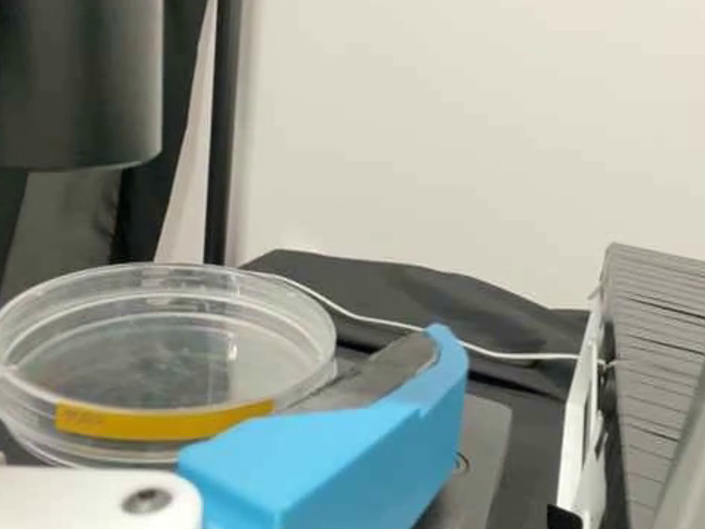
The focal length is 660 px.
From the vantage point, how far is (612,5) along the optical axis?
0.684 m

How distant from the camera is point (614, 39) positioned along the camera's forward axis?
27.35 inches

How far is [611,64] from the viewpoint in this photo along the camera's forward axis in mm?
704

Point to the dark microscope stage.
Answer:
[469,503]

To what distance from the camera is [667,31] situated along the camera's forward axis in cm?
67.5

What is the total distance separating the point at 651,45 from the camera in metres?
0.685

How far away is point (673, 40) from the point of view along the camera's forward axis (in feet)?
2.219
